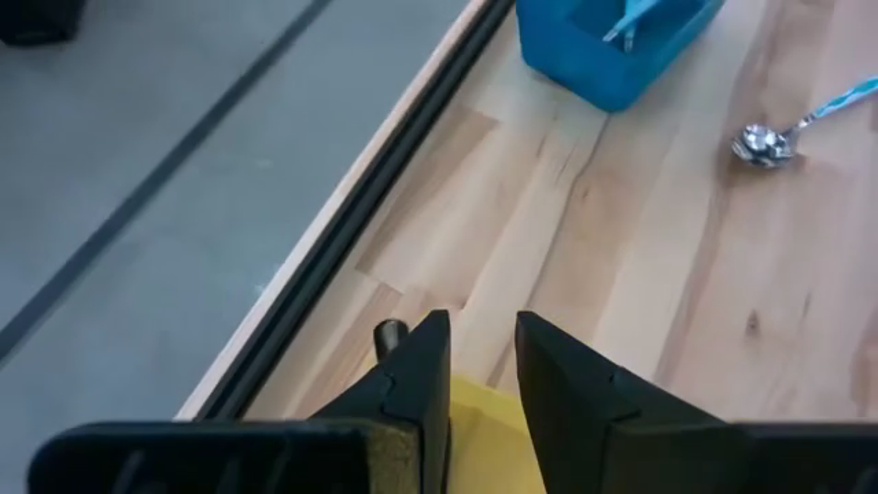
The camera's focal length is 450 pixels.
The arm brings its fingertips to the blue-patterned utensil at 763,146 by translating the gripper 9.1 inches to the right, 0.6 inches up and 9.6 inches forward.
